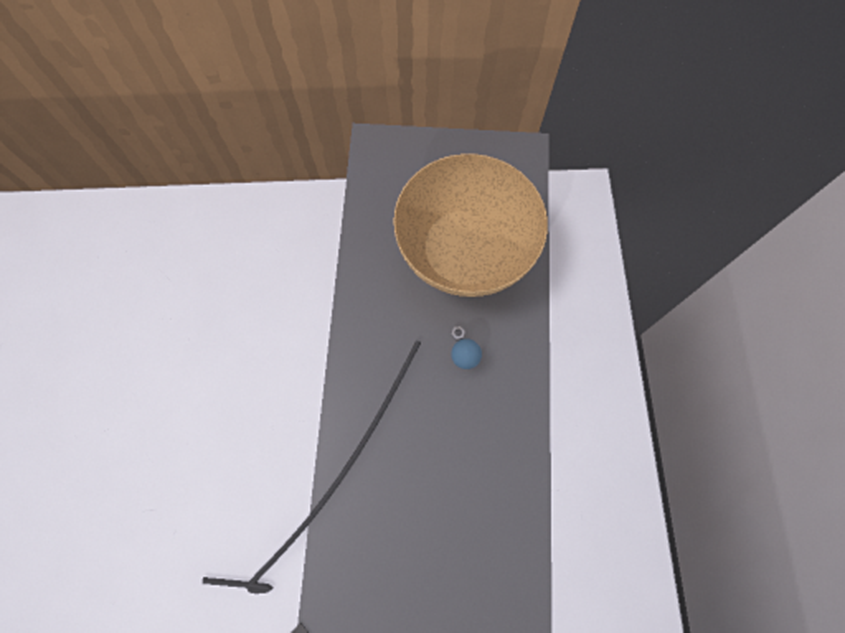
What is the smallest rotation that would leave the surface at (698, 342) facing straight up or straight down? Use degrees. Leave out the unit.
90
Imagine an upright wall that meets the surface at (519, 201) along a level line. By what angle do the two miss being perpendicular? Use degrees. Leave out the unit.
64
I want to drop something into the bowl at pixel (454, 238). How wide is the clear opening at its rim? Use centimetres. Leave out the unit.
15.6
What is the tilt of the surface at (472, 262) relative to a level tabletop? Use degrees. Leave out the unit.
0
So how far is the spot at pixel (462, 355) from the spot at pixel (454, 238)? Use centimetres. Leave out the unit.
14.7
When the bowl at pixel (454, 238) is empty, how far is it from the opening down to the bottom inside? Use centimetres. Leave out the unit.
6.4
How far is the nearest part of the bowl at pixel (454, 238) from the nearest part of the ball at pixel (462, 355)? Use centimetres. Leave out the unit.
4.5
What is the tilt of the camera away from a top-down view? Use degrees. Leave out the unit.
18
